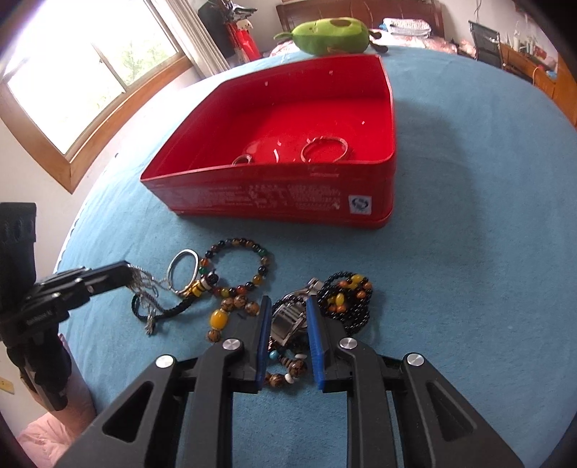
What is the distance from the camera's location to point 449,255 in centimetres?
13.6

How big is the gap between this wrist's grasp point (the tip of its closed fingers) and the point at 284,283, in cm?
4.2

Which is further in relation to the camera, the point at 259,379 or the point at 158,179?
the point at 158,179

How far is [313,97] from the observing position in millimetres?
281

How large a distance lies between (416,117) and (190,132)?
0.299 metres

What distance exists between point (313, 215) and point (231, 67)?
2.426 metres

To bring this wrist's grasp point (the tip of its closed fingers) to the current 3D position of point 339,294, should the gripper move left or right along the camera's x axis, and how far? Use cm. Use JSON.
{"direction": "right", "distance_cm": 3.2}

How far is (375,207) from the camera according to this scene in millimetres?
143

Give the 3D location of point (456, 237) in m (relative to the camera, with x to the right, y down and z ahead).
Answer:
(0.134, -0.007, 0.139)

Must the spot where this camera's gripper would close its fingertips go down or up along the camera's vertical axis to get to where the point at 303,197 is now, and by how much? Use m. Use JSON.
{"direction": "up", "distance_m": 0.071}

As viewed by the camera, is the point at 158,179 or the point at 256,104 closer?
the point at 158,179

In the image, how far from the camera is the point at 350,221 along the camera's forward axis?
164 mm

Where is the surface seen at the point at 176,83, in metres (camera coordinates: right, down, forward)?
(-0.941, -1.373, 1.314)

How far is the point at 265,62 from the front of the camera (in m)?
0.489

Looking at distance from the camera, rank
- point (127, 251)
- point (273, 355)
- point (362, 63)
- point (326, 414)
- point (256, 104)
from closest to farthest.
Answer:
point (326, 414) → point (273, 355) → point (362, 63) → point (127, 251) → point (256, 104)

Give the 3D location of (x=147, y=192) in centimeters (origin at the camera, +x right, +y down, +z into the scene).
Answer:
(-23.6, -9.0, 31.1)

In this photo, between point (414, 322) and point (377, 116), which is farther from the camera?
point (377, 116)

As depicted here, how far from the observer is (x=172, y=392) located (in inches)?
2.16

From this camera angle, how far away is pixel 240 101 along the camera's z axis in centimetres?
31.5

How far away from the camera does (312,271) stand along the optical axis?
16.8 centimetres

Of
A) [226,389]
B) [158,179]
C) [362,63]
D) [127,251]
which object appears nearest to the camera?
[226,389]

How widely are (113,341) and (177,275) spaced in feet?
0.476

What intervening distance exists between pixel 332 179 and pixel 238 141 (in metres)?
0.212

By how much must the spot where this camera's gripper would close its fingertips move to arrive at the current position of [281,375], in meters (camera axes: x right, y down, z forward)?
(-0.005, 0.054, 0.007)

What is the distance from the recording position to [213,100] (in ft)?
0.912

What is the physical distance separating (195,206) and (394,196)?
19.5 cm

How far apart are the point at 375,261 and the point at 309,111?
235 millimetres
